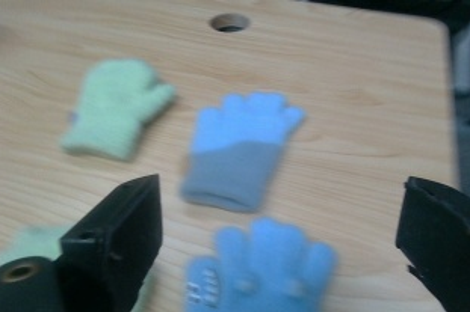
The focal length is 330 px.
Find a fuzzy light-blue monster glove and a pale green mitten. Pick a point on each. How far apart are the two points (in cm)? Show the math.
Fuzzy light-blue monster glove: pixel (244, 130), depth ~ 26.8 cm
Pale green mitten: pixel (124, 98), depth ~ 28.2 cm
Offset in the image plane ~ 10.7 cm
Depth offset = 28.2 - 26.8 = 1.4 cm
Straight-line distance = sqrt(offset in the image plane**2 + depth offset**2) = sqrt(10.7**2 + 1.4**2) = 10.8 cm
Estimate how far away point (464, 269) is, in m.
0.069
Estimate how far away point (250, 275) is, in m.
0.193
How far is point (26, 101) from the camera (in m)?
0.312
